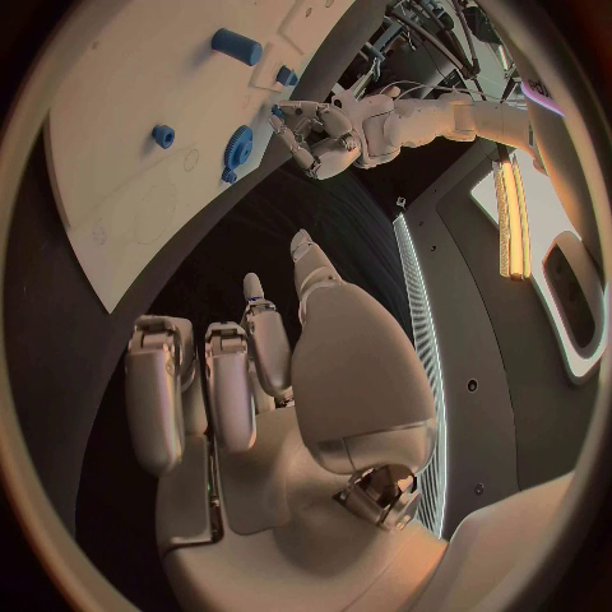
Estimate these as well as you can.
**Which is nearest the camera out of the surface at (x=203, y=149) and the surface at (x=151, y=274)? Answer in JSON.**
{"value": "surface at (x=203, y=149)"}

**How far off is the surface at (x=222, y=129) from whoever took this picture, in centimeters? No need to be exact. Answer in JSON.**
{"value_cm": 16}

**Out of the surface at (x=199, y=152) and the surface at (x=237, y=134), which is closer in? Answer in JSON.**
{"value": "surface at (x=199, y=152)"}

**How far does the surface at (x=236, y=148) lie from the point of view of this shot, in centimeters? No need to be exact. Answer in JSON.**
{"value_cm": 21}

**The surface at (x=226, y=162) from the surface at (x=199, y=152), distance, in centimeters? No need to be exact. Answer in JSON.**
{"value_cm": 7}

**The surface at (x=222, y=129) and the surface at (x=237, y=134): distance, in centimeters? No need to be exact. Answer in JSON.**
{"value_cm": 4}

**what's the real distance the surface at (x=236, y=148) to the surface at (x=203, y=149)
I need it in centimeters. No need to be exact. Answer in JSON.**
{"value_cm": 7}

